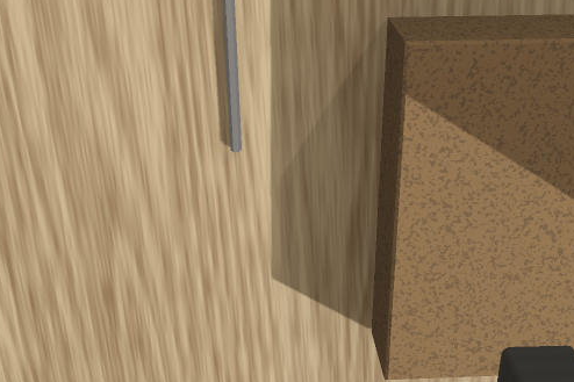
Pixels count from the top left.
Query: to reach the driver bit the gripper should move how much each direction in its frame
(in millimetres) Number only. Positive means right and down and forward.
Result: 0, -1, 122
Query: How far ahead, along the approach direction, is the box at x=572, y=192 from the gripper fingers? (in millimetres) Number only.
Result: 100
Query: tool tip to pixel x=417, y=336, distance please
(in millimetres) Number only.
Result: 132
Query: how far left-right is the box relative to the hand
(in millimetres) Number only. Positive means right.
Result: 87
